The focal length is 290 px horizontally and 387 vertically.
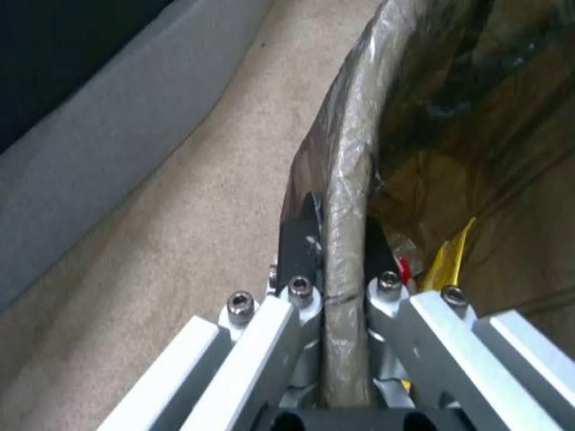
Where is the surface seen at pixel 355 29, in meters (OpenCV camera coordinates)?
(0.189, -0.397, 0.821)

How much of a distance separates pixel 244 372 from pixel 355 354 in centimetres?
3.8

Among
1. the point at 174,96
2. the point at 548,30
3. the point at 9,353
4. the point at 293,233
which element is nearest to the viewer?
the point at 293,233

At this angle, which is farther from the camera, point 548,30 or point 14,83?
point 14,83

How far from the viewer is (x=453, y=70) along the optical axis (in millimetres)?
162

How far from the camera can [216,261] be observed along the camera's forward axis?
458 mm

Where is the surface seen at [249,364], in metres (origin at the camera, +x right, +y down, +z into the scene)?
(-0.009, 0.026, 0.069)

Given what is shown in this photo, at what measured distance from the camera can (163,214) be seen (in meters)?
0.512

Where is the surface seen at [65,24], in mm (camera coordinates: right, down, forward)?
(-288, -186, 372)

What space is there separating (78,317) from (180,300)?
153 mm

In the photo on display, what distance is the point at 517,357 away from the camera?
0.070m

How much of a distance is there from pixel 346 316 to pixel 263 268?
37.0cm

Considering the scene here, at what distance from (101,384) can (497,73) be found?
0.481 m

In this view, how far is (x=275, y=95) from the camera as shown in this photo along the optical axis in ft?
2.247

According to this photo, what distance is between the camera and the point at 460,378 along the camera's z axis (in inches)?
2.53

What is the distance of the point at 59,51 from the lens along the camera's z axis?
14.69 inches

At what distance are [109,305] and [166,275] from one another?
8.7 cm

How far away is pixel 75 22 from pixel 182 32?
18.8 centimetres

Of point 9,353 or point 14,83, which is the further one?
point 9,353

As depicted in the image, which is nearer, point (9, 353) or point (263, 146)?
point (9, 353)

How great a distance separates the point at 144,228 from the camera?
497 mm

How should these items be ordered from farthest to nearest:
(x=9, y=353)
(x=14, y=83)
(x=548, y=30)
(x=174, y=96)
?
(x=174, y=96)
(x=9, y=353)
(x=14, y=83)
(x=548, y=30)

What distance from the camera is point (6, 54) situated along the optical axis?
324 millimetres
